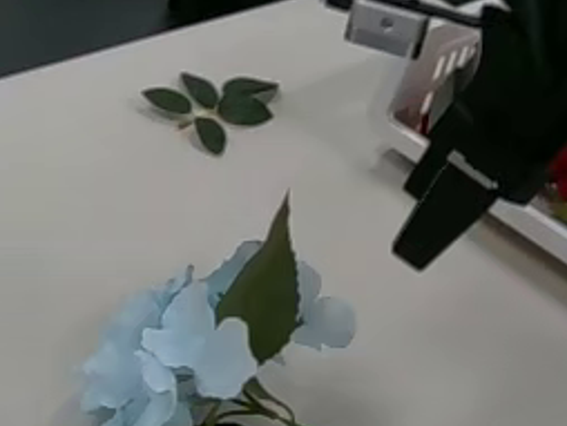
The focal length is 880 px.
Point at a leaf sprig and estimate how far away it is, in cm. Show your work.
Pixel: (204, 110)
Edge pixels: (158, 112), (270, 117)
Size in the image = √((270 − 158)² + (117 − 112)²) = 112 px
Physical size ≈ 10.5 cm
Distance from the camera = focal length × physical size / size in the image = 880 × 10.5 / 112 = 82.5 cm
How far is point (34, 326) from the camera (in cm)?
54.0
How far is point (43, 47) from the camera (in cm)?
224.5
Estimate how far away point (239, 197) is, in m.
0.708
